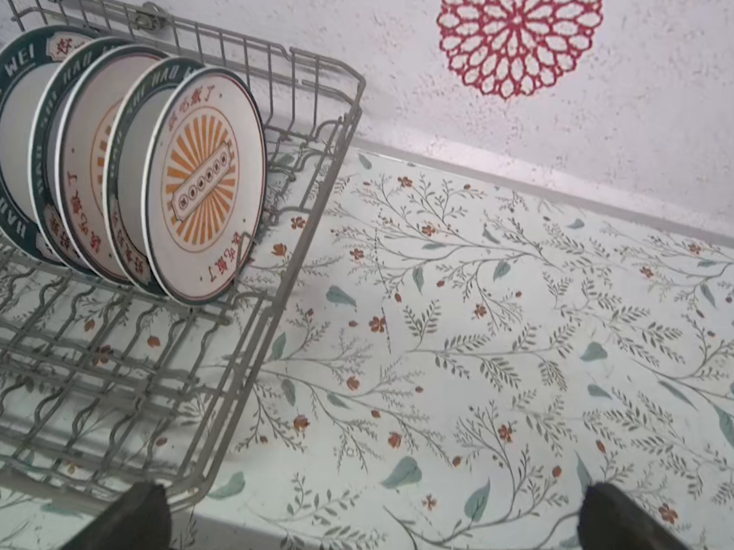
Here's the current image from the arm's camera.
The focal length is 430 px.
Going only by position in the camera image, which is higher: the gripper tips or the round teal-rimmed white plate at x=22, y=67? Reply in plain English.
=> In the camera image, the round teal-rimmed white plate at x=22, y=67 appears higher than the gripper tips.
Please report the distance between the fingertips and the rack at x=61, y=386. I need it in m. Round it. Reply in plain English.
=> The separation between the fingertips and the rack at x=61, y=386 measures 0.34 meters.
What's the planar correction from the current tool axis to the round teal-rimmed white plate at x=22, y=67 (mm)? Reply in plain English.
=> The in-plane displacement from the gripper axis to the round teal-rimmed white plate at x=22, y=67 amounts to 236 millimeters to the left and 66 millimeters up.
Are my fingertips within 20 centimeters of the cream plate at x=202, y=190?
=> no
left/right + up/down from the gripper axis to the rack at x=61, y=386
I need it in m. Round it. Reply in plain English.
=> The alignment correction needed for the rack at x=61, y=386 in the tool frame is 0.24 meters to the left and 0.14 meters down.
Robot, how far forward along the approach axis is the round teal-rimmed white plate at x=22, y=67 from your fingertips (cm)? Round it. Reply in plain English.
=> The along-axis distance from the fingertips to the round teal-rimmed white plate at x=22, y=67 works out to 26 centimeters.
